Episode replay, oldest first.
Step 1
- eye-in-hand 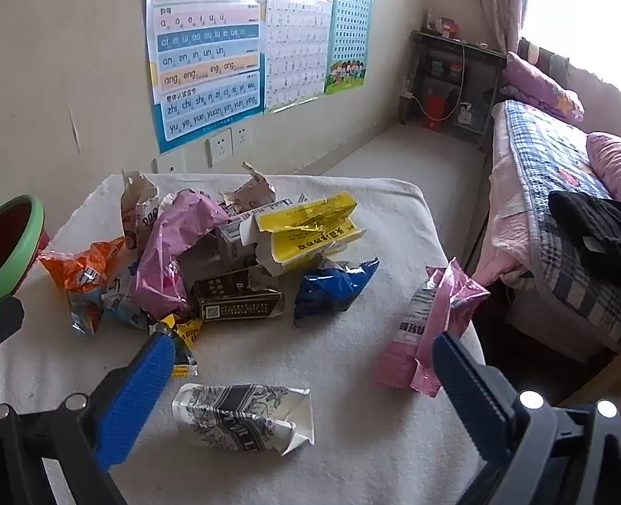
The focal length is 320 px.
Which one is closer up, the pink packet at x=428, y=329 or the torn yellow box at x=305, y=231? The pink packet.
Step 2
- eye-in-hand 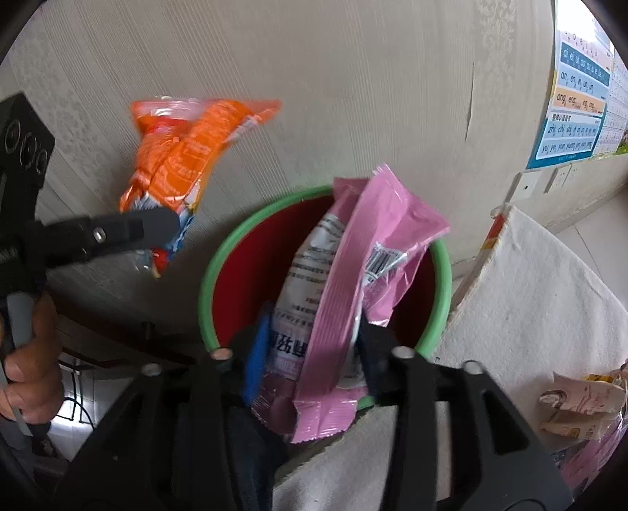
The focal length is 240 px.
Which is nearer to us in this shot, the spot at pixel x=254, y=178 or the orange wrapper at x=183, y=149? The orange wrapper at x=183, y=149.
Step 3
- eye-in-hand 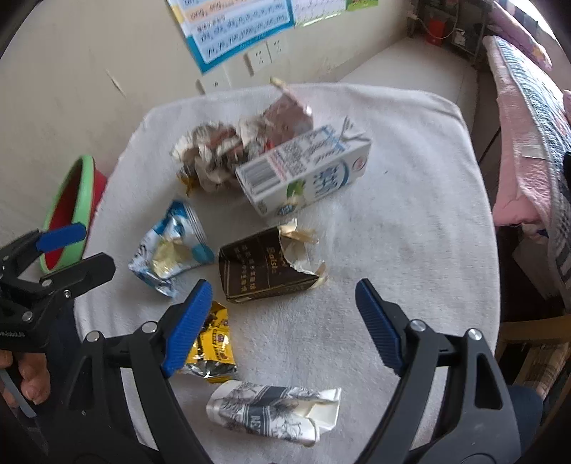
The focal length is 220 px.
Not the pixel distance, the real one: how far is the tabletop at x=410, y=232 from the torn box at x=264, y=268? 135 millimeters.
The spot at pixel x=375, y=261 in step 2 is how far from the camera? 108 millimeters.
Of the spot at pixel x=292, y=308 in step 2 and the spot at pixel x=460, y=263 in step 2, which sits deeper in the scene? The spot at pixel x=460, y=263 in step 2.
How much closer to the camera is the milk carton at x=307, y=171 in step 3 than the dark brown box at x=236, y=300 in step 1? 112 millimeters.
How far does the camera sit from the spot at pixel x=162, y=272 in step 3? 172 millimeters.
